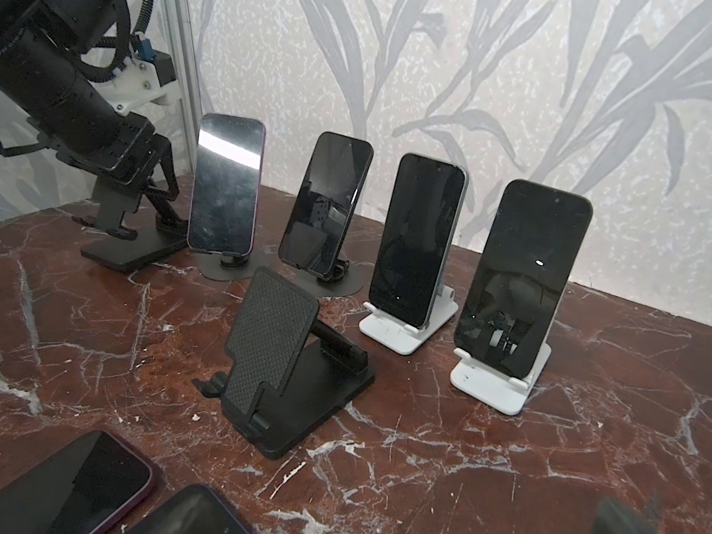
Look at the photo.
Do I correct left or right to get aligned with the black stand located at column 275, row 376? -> Pretty sure it's left.
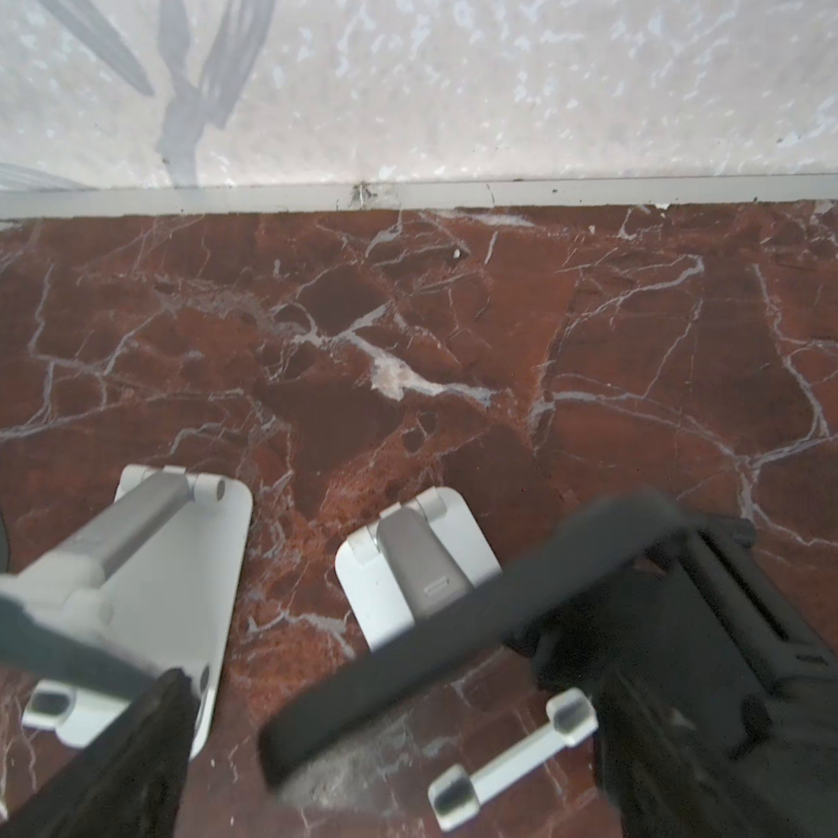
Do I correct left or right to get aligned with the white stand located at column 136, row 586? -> Pretty sure it's left.
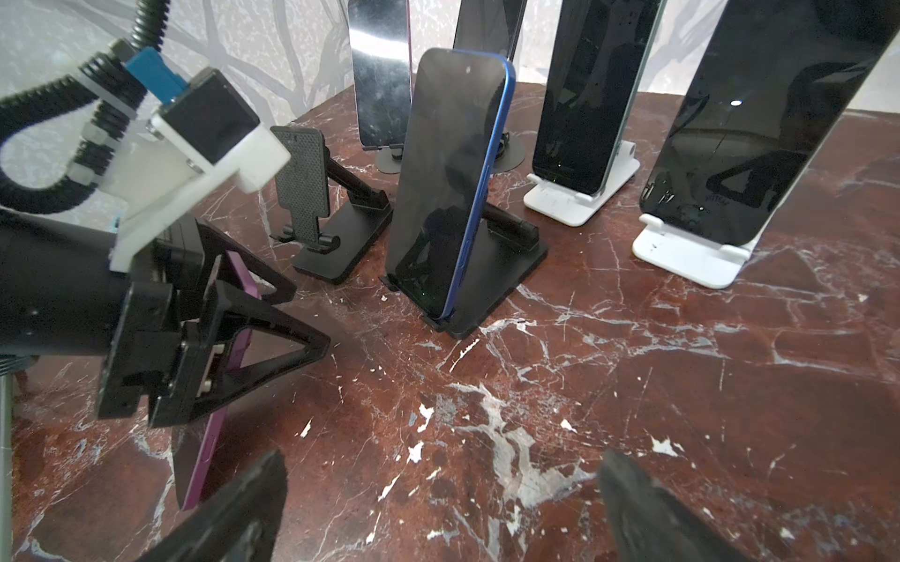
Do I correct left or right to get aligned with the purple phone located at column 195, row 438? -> Pretty sure it's left.
